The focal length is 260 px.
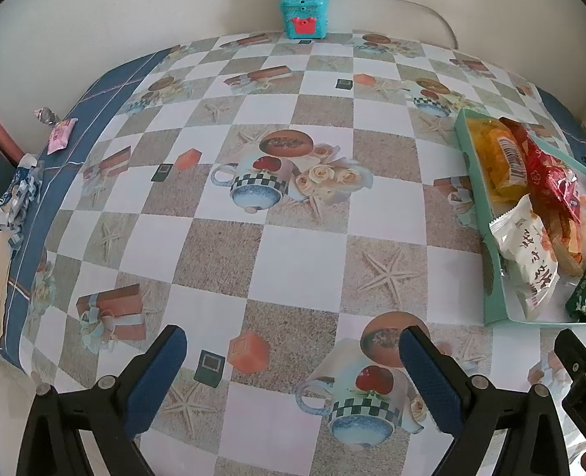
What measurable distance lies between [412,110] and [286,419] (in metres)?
0.33

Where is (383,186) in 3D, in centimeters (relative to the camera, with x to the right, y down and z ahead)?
(8.0, -4.6, 21.4)

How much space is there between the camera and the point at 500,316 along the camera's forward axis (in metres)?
0.13

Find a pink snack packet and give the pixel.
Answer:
(60, 133)

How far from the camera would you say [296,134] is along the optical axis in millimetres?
250

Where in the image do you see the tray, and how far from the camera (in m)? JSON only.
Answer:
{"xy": [479, 191], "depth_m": 0.185}

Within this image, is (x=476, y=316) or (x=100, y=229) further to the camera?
(x=100, y=229)

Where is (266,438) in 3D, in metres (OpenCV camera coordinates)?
(-0.018, 0.136, 0.137)

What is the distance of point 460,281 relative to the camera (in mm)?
172

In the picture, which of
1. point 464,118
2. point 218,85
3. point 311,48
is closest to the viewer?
point 464,118

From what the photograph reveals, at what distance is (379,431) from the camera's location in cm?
13.2

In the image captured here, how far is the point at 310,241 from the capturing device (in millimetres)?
198

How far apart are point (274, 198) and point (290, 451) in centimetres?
19.8

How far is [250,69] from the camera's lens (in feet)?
1.07

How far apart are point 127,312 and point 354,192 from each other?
22.3 centimetres

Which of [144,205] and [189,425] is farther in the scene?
[144,205]

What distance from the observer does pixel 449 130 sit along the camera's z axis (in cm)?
24.2

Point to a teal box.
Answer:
(304, 18)

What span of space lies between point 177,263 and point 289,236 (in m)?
0.10

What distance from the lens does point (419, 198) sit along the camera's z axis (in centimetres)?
20.6
